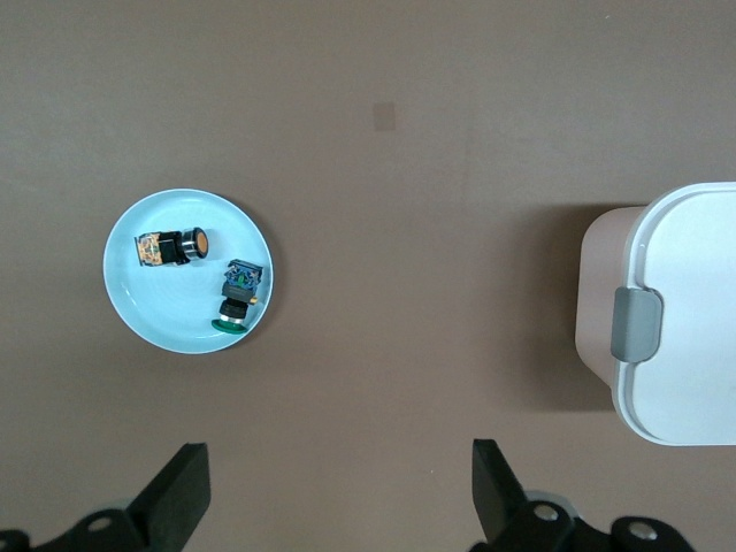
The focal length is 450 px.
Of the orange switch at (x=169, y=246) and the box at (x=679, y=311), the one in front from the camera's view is the box.
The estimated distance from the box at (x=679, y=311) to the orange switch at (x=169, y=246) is 19.2 inches.
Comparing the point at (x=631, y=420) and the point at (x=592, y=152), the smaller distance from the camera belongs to the point at (x=631, y=420).
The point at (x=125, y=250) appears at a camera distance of 19.6 inches.
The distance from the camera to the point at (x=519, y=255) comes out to 20.3 inches.
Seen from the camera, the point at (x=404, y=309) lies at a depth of 20.5 inches.
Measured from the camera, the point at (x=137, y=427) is 21.1 inches away.
